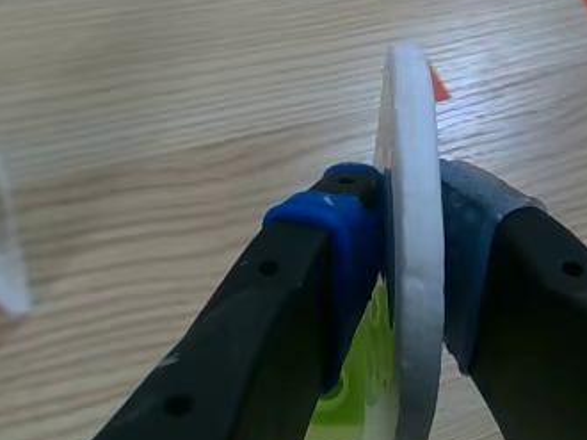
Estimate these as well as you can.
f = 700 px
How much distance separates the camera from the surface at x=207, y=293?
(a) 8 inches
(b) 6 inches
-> a
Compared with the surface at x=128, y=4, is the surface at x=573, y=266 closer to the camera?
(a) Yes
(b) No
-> a
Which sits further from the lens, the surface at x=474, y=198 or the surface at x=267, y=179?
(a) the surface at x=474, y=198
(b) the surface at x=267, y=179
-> b
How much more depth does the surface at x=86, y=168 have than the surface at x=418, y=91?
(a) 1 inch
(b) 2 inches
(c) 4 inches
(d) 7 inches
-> c
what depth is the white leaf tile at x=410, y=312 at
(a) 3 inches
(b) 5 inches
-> b
